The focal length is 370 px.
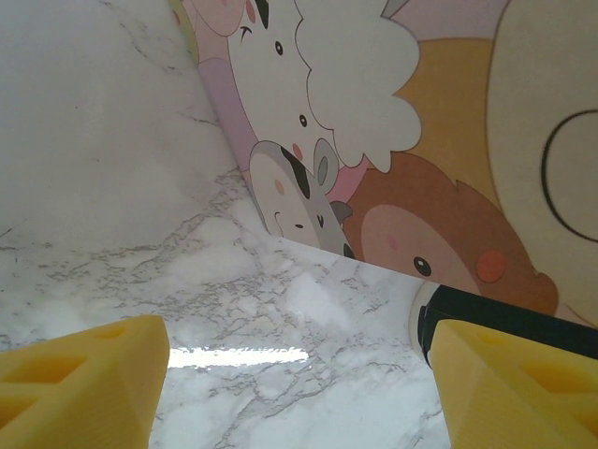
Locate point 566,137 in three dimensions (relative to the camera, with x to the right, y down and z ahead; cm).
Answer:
(3.4, -1.1, 4.6)

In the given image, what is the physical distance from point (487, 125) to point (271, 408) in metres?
0.16

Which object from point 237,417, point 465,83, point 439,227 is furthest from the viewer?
point 237,417

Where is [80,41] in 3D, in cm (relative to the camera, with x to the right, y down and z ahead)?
(-7.2, -6.0, 11.8)

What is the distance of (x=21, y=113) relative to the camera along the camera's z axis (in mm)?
113

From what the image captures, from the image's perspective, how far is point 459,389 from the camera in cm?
8.0

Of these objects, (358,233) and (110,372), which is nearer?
(110,372)

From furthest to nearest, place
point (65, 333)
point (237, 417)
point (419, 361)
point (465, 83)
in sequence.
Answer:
point (419, 361) → point (237, 417) → point (65, 333) → point (465, 83)

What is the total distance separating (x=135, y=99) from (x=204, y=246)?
2.35 inches

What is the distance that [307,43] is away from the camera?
0.08 meters

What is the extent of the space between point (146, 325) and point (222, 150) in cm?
8.2

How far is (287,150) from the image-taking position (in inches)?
4.48

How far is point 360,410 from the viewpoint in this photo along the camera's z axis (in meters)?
0.20

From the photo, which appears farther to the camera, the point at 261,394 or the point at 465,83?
the point at 261,394

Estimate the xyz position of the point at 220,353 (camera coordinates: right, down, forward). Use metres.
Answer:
(-0.033, 0.055, 0.154)

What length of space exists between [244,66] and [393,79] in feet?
0.20

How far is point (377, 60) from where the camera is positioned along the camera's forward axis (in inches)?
2.56

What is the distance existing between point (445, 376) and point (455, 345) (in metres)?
0.01

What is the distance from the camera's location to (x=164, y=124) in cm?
13.4

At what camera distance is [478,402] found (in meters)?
0.07

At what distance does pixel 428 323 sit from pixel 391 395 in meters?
0.05

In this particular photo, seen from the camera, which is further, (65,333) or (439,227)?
(65,333)

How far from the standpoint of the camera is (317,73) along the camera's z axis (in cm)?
8.2
